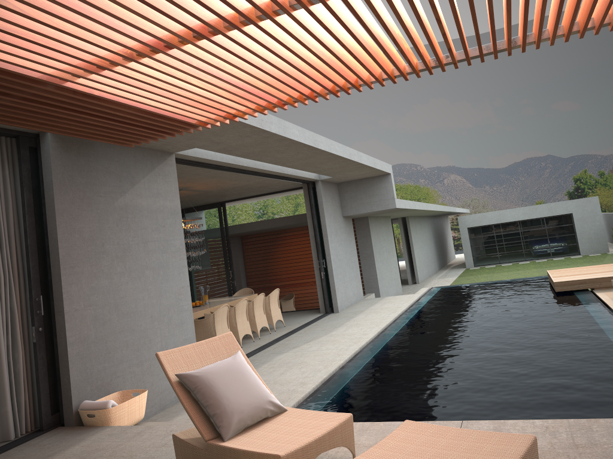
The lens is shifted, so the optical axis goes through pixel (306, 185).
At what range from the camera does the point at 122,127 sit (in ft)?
16.8

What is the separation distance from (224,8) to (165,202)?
4.46m

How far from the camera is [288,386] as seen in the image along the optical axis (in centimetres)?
665

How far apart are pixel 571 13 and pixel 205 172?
6.93m

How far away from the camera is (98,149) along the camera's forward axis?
6095mm

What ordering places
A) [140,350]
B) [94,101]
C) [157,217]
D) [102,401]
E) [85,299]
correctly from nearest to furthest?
[94,101] → [102,401] → [85,299] → [140,350] → [157,217]

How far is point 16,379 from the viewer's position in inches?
201

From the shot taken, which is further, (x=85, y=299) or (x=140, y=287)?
(x=140, y=287)

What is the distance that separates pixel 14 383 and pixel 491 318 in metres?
7.41

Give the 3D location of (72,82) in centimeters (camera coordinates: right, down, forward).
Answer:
(-164, -72, 371)

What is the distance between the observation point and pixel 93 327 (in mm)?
5569

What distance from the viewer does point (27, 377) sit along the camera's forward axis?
17.0 feet

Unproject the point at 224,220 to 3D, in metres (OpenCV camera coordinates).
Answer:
(-2.32, 1.01, 14.99)

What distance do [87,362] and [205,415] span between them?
2.51 m

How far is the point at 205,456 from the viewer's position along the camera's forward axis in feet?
10.9

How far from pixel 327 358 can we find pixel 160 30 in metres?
6.04

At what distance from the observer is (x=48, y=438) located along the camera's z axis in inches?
191

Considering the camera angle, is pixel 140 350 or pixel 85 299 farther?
pixel 140 350

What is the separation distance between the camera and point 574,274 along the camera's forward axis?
38.5ft

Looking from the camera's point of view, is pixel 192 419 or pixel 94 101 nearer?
pixel 192 419

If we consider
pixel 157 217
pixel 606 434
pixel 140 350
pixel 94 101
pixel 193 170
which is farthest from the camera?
pixel 193 170

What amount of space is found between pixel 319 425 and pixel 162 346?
12.2 feet

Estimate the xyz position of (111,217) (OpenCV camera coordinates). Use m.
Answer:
(-2.25, 0.37, 6.09)
